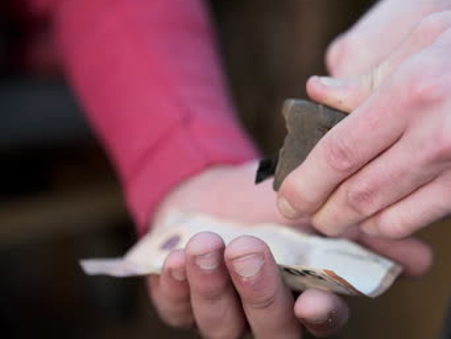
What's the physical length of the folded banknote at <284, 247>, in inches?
Along its longest axis, the folded banknote at <284, 247> measures 5.0 inches.

